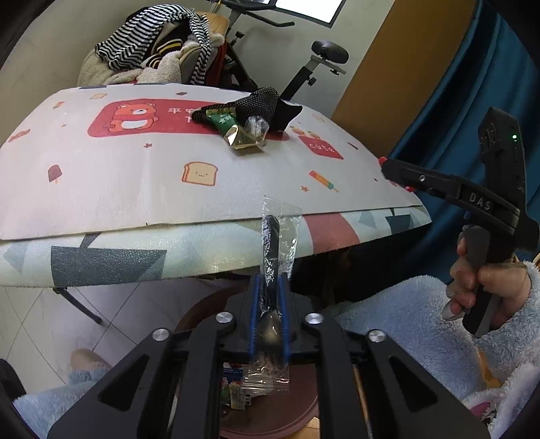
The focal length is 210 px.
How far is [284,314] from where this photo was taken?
82 millimetres

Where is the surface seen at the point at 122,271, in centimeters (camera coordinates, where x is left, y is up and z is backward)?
(11.8, -3.8, -13.5)

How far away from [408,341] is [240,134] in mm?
396

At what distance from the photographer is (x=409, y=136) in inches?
23.90

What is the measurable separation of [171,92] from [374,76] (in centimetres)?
68.9

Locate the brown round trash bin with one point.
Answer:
[270, 418]

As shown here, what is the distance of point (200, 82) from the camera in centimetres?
66.3

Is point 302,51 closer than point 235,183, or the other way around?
point 235,183

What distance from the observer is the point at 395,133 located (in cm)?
65.1

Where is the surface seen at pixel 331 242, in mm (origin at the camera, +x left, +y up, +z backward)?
(-78, -22, -244)

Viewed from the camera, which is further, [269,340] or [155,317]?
[155,317]

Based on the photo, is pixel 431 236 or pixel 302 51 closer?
pixel 431 236

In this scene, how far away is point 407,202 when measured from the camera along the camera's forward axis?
0.408 metres

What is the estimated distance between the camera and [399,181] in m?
0.143

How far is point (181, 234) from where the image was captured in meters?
0.173

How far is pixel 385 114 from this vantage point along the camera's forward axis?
2.049ft

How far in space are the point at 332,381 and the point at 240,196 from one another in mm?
203

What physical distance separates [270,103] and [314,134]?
17.9cm

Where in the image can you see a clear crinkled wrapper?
[273, 266]
